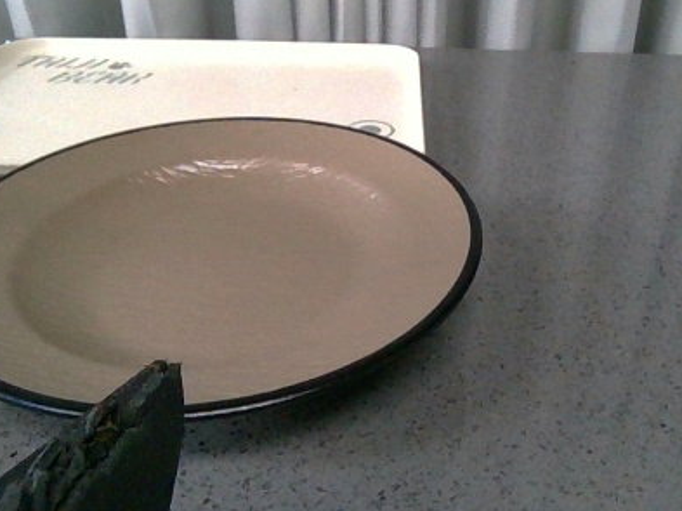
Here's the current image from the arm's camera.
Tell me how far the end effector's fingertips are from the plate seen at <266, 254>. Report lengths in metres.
0.244 metres away.

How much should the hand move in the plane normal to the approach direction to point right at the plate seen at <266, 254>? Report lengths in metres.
The gripper should go 0.070 metres to the left and 0.109 metres down.

